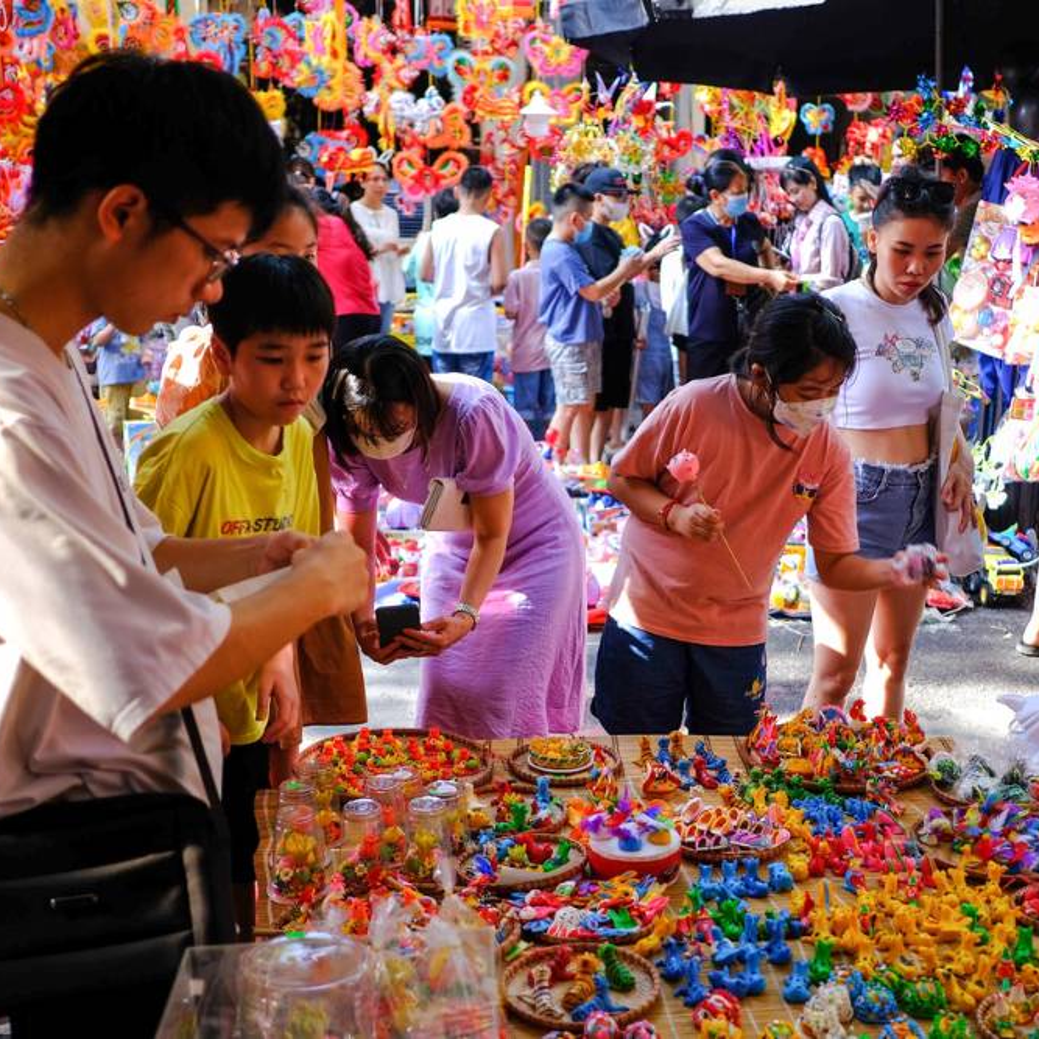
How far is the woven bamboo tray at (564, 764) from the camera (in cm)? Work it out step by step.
Edges: (506, 764), (619, 760)
Real size ~ 18.9 cm
Apparent size = sqrt((619 - 506)**2 + (764 - 760)**2) = 113 px
Focal length ~ 1360 px
Distance from the camera = focal length * real size / apparent size = 1360 * 18.9 / 113 = 227.5 cm
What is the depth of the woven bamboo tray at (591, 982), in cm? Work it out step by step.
Edges: (502, 988), (660, 988)
Real size ~ 18.7 cm
Apparent size = 660 - 502 = 158 px
Distance from the camera = focal length * real size / apparent size = 1360 * 18.7 / 158 = 161.0 cm
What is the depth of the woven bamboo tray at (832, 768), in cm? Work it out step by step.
Edges: (745, 764), (925, 770)
Real size ~ 30.2 cm
Apparent size = sqrt((925 - 745)**2 + (770 - 764)**2) = 180 px
Distance from the camera = focal length * real size / apparent size = 1360 * 30.2 / 180 = 228.2 cm
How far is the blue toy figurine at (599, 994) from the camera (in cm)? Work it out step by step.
Edges: (571, 1009), (627, 1009)
Real size ~ 6.5 cm
Apparent size = 627 - 571 = 56 px
Distance from the camera = focal length * real size / apparent size = 1360 * 6.5 / 56 = 157.9 cm
